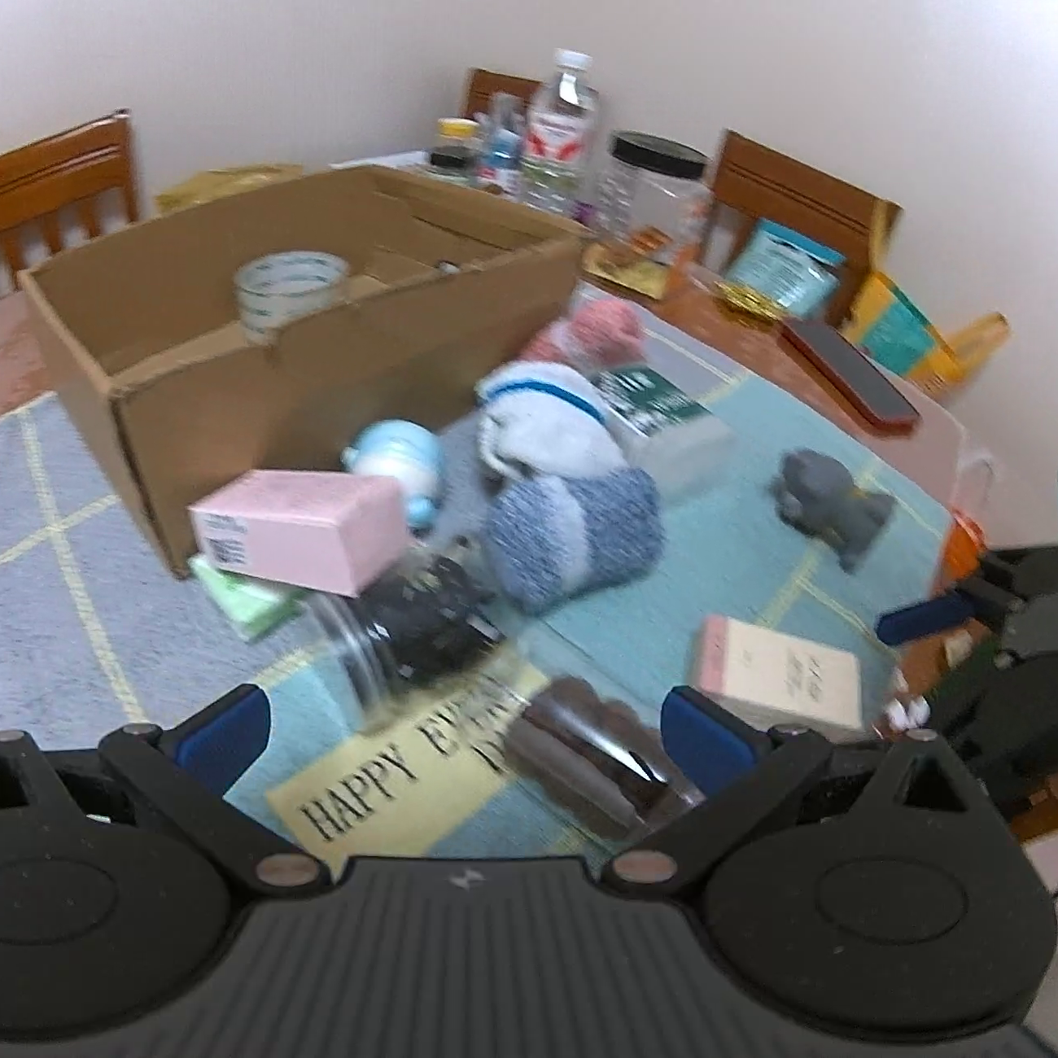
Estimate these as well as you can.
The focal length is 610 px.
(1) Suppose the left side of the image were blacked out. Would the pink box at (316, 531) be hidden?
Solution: yes
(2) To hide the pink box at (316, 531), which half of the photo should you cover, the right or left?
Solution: left
